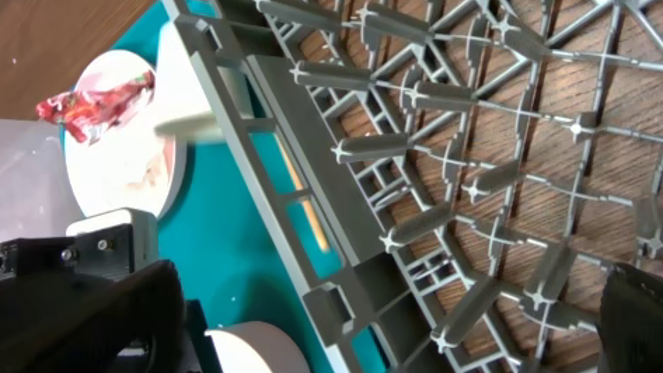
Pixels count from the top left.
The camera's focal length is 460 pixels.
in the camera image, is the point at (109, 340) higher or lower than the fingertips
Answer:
Lower
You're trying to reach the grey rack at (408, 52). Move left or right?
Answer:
Right
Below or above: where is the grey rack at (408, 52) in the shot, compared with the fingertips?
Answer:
Above
